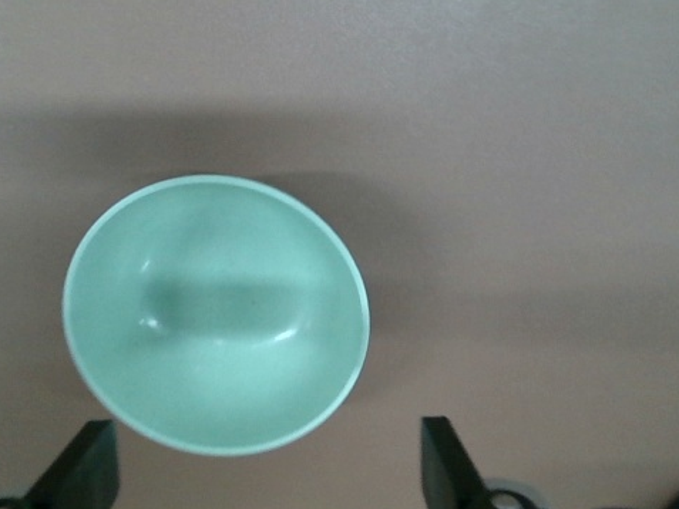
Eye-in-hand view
**Question:** Q: in the tool frame, how should the end effector translate to align with the green bowl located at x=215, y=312?
A: right by 36mm, then up by 0mm
B: left by 36mm, then up by 0mm
**Answer:** B: left by 36mm, then up by 0mm

**Question:** How far ahead of the fingertips, along the gripper's axis, is the green bowl?
A: 50mm
B: 131mm
C: 212mm
D: 81mm
**Answer:** B: 131mm

